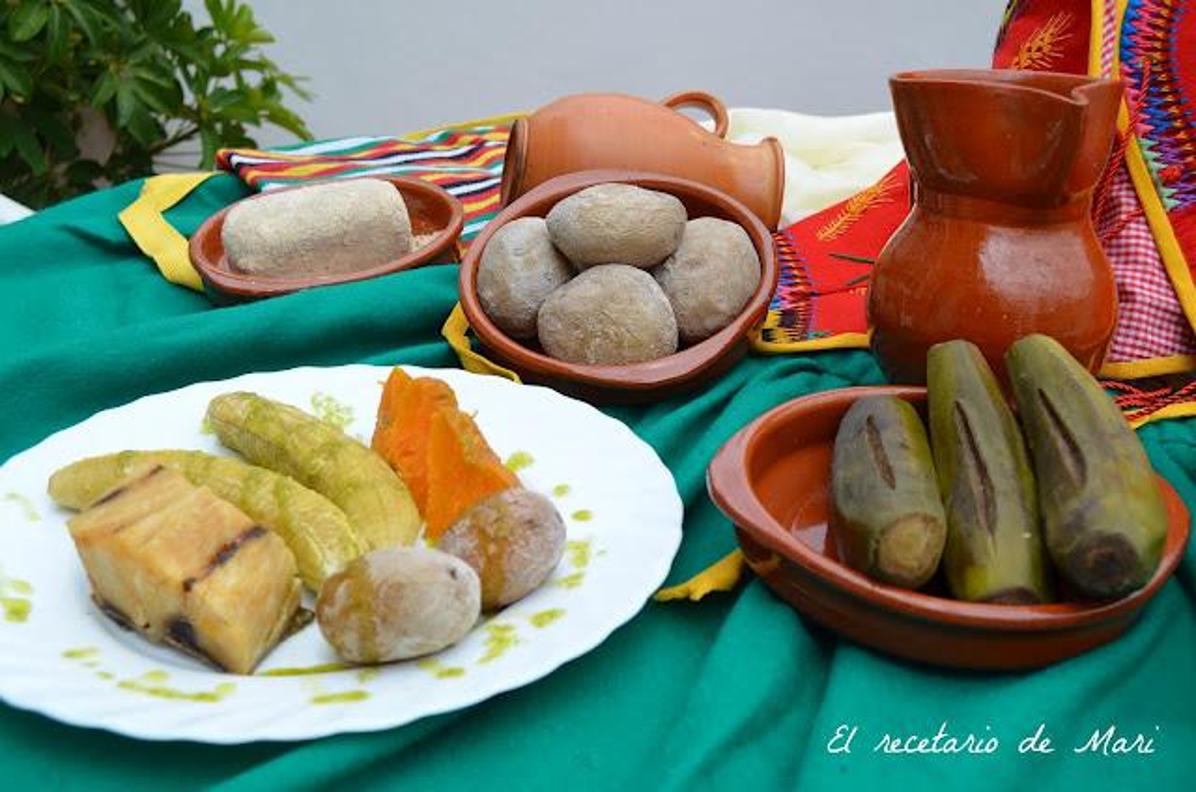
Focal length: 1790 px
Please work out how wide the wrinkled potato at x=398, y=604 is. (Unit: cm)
4.1 cm
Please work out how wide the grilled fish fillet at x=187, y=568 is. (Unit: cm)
5.9 cm
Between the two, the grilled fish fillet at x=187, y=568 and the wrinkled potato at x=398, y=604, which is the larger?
The grilled fish fillet
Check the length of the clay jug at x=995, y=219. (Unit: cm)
14.4 cm
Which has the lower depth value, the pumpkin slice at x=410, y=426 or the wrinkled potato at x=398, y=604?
The wrinkled potato
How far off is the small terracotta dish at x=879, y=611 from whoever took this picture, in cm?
67.0 cm
